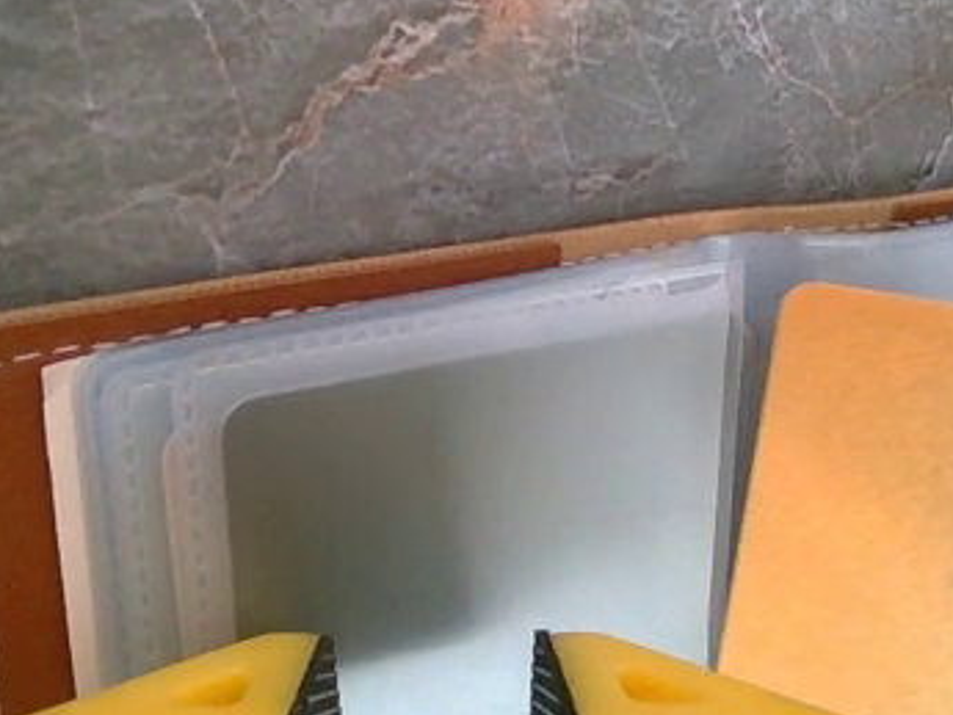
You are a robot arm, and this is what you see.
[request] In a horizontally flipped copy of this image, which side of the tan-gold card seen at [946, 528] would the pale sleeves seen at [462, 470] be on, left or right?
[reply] right
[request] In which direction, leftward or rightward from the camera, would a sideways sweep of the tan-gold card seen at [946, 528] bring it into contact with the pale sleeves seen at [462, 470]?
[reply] leftward
